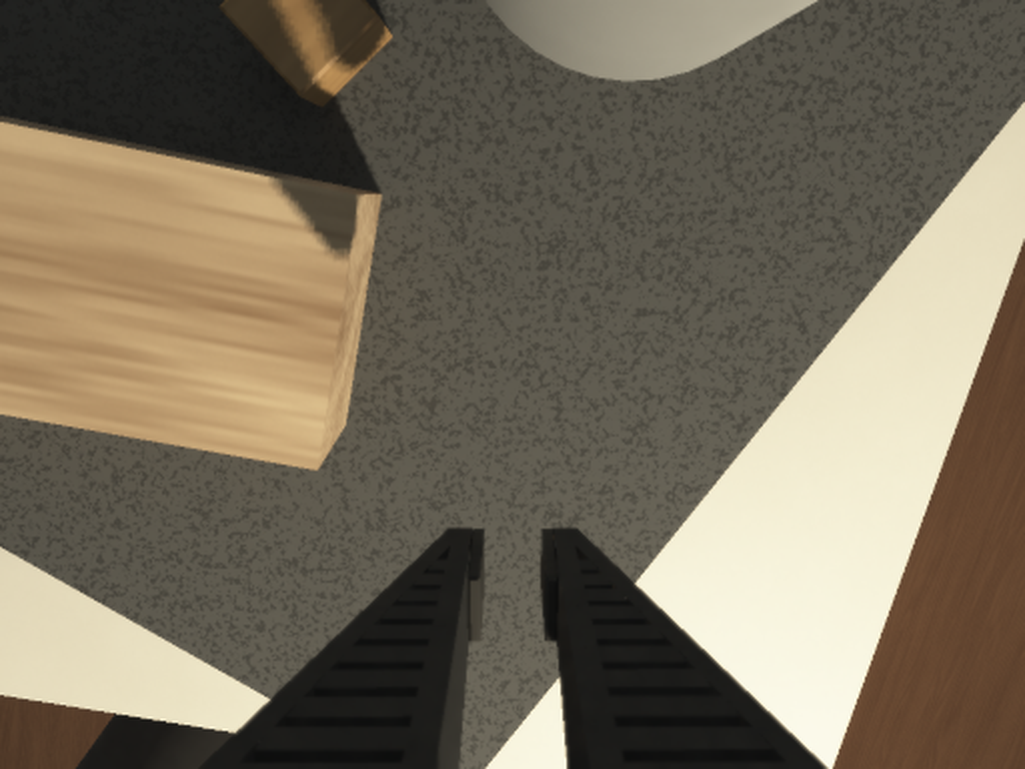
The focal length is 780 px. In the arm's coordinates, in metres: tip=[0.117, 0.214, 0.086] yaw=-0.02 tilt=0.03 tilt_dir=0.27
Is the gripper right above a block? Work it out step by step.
Block: pixel (179, 295)
Spot straight below the gripper: (505, 427)
Offset right in the image: about -0.065 m
Offset up in the image: about 0.038 m
Image right, in the arm's axes = (cos(yaw), sin(yaw)) = (cos(-0.02), sin(-0.02)) = (1.000, -0.020)
Image up, in the arm's axes = (-sin(yaw), cos(yaw)) = (0.020, 1.000)
Move = offset right * image right + offset up * image up = -0.065 * (1.000, -0.020) + 0.038 * (0.020, 1.000) = (-0.064, 0.039) m
Target = tip + move = (0.117, 0.214) + (-0.064, 0.039) = (0.053, 0.253) m
Length of the move = sqrt((-0.064)^2 + 0.039^2) = 0.075 m
Lined up (within 0.02 m)? 0.075 >= 0.02, so no
